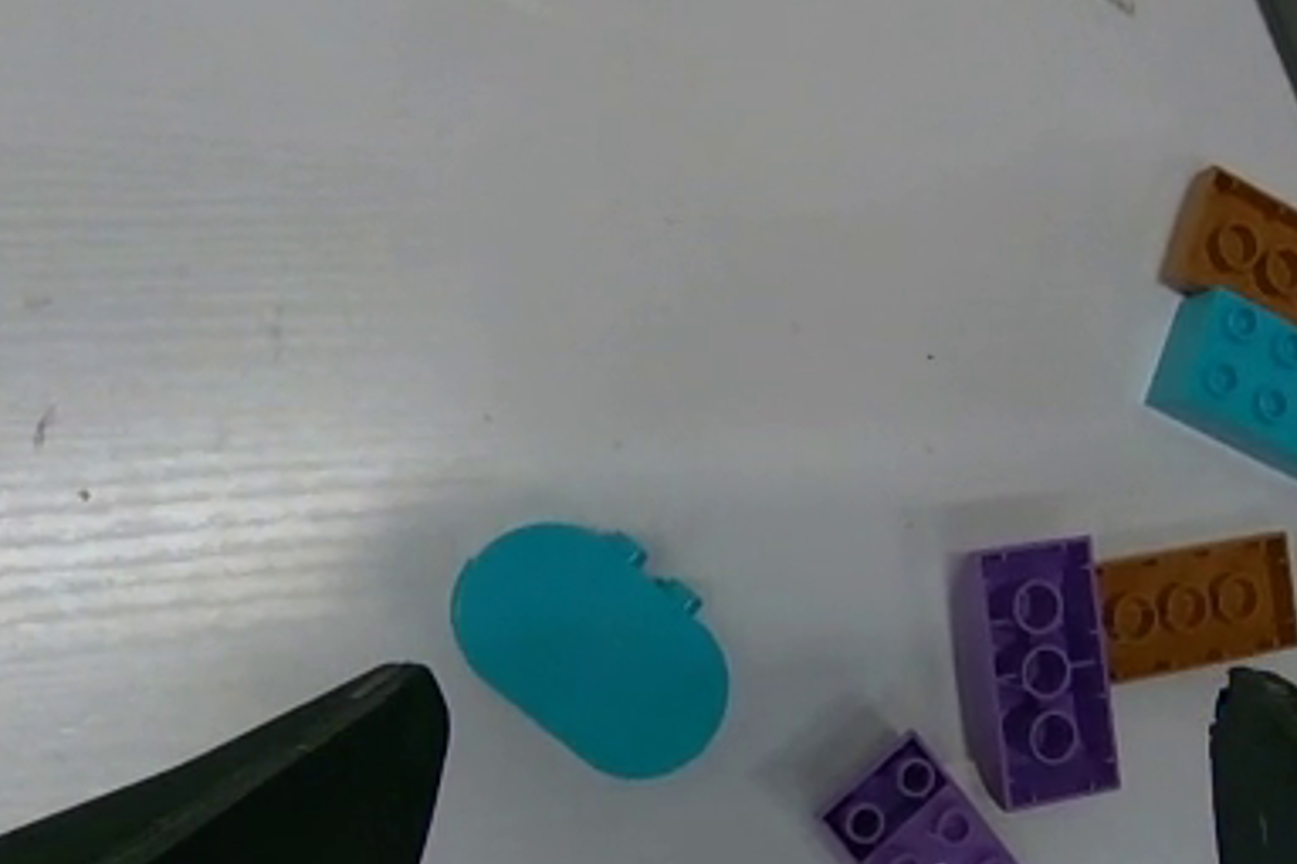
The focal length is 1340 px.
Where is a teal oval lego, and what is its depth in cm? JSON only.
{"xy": [594, 645], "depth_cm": 28.0}
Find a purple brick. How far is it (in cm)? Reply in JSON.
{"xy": [1031, 662], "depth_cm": 32.9}
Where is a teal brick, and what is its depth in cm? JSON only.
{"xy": [1247, 381], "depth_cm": 34.5}
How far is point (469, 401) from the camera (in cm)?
30.3
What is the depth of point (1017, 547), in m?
0.320
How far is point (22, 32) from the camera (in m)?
0.275
